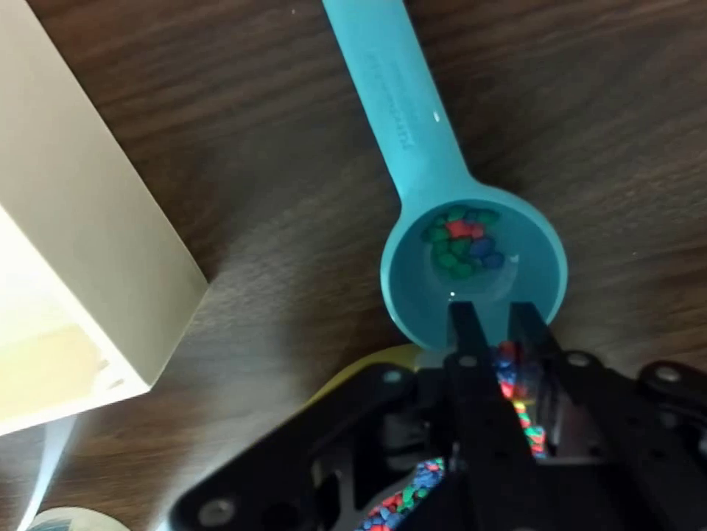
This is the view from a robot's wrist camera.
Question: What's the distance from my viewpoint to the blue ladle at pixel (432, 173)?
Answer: approximately 16.5 cm

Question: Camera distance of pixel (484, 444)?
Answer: approximately 8.9 cm

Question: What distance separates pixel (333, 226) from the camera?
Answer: approximately 20.9 cm

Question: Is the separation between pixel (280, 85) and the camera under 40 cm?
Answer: yes

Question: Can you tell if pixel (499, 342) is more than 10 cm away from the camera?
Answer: yes

